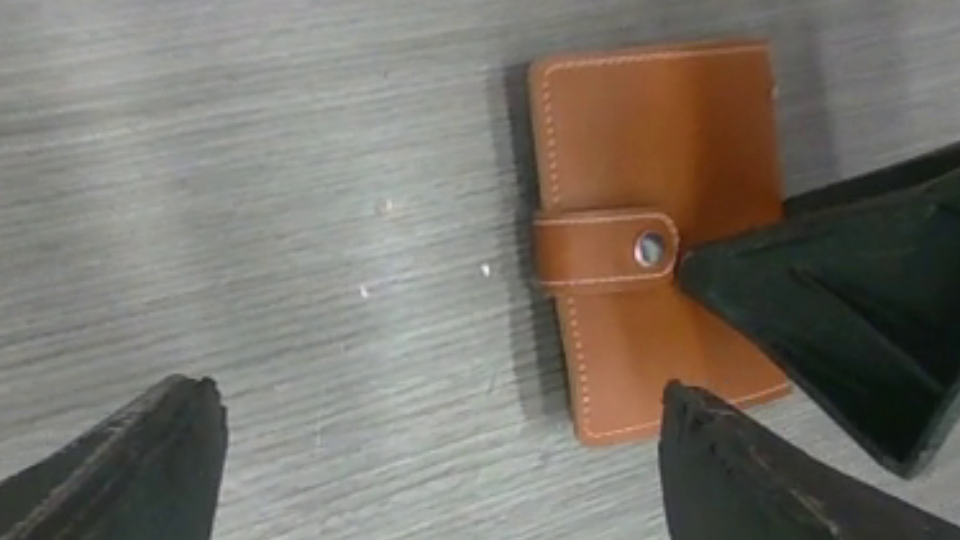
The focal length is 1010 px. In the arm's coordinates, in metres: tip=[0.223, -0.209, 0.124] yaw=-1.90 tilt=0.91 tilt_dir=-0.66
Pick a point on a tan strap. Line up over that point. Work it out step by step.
Tan strap: at (602, 249)
Going straight down, the gripper lands at: (271, 346)
Offset right in the picture ≈ 0.082 m
Offset up in the picture ≈ 0.024 m
Picture right, in the arm's axes = (cos(yaw), sin(yaw)) = (cos(-1.90), sin(-1.90)) = (-0.323, -0.946)
Picture up, in the arm's axes = (-sin(yaw), cos(yaw)) = (0.946, -0.323)
Move = offset right × picture right + offset up × picture up = 0.082 × (-0.323, -0.946) + 0.024 × (0.946, -0.323) = (-0.004, -0.085) m
Goal = tip + move = (0.223, -0.209) + (-0.004, -0.085) = (0.219, -0.294) m
Length of the move = √((-0.004)² + (-0.085)²) = 0.085 m
Lined up already (within 0.02 m)? 0.085 ≥ 0.02, so no
